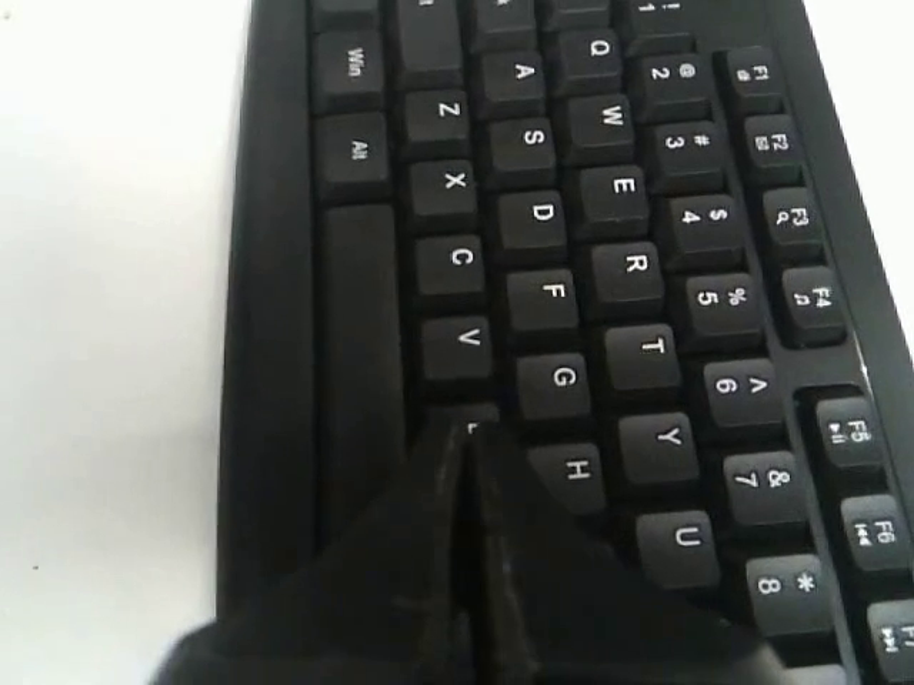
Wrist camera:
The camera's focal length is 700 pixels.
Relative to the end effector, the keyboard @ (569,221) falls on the right.
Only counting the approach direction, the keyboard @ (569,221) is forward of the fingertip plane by 2.2 in.
